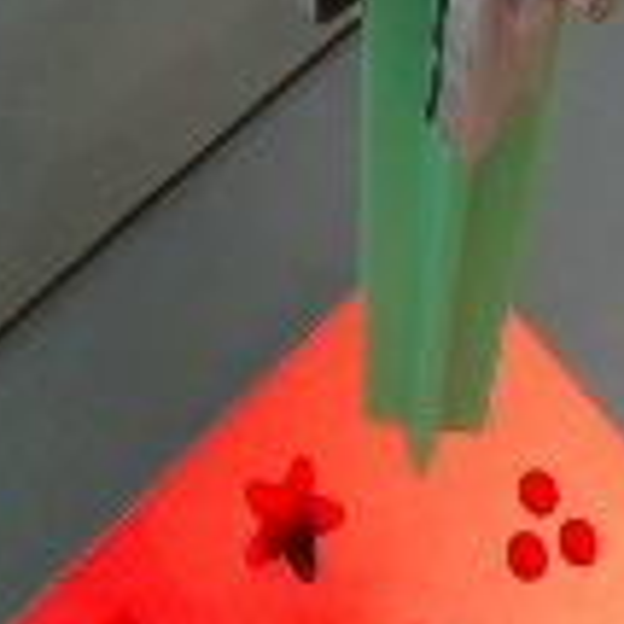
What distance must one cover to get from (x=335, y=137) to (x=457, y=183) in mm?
319

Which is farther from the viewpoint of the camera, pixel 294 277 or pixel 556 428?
pixel 294 277

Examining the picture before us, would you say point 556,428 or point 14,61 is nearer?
point 556,428

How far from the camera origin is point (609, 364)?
42.3cm

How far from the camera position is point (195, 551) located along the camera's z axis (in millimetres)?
341

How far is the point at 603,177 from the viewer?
1.530 ft

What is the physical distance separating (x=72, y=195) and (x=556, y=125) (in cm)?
25.1

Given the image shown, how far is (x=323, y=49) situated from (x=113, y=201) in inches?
5.34

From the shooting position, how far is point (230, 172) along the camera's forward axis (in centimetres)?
47.3

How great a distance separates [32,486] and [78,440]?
0.079ft

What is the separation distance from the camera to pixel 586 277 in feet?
1.452

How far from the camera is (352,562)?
0.337m

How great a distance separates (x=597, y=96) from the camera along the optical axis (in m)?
0.489

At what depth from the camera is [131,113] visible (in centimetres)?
44.8

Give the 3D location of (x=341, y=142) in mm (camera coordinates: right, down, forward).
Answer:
(16, -67, 479)

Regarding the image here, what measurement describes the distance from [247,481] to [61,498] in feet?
0.324

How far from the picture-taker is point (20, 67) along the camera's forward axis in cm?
42.1

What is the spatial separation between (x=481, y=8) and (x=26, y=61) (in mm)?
348

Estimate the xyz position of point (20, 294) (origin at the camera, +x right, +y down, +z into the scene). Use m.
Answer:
(-0.135, -0.007, 0.433)

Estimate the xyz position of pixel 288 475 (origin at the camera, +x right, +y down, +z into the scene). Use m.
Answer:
(-0.008, 0.046, 0.355)
